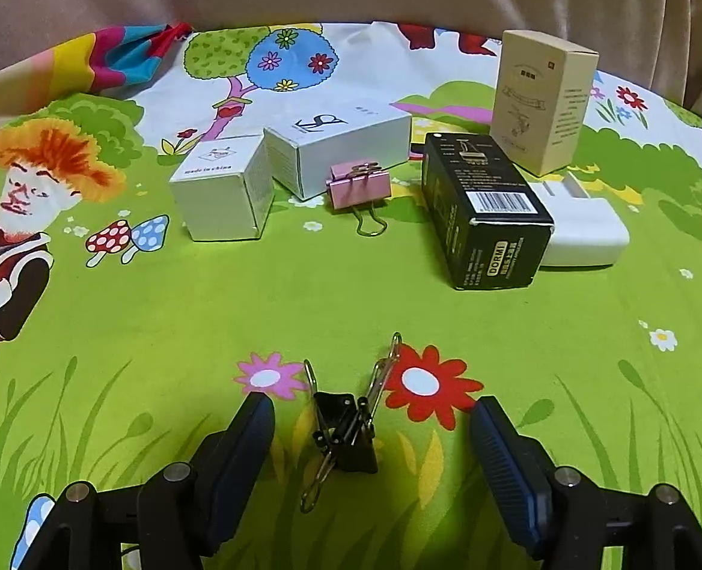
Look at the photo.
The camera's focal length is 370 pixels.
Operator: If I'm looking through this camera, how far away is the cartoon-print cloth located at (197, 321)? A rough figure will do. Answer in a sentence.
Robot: The estimated depth of the cartoon-print cloth located at (197, 321) from the camera is 15 cm.
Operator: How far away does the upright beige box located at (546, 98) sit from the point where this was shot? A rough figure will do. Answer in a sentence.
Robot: The upright beige box located at (546, 98) appears at a camera distance of 19 cm.
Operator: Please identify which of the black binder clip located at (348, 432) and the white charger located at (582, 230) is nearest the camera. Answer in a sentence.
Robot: In the depth comparison of the black binder clip located at (348, 432) and the white charger located at (582, 230), the closer one is the black binder clip.
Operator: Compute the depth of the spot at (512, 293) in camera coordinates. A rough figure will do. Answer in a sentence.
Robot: The depth of the spot at (512, 293) is 16 cm.
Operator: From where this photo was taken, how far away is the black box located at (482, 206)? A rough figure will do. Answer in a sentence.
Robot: The z-distance from the camera to the black box located at (482, 206) is 14 cm.
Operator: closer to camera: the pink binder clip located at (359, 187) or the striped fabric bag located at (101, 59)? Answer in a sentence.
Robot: Comparing the pink binder clip located at (359, 187) and the striped fabric bag located at (101, 59), the smaller distance from the camera belongs to the pink binder clip.
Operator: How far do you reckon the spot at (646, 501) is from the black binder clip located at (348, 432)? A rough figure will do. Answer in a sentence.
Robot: Between the spot at (646, 501) and the black binder clip located at (348, 432), the distance is 9 cm.
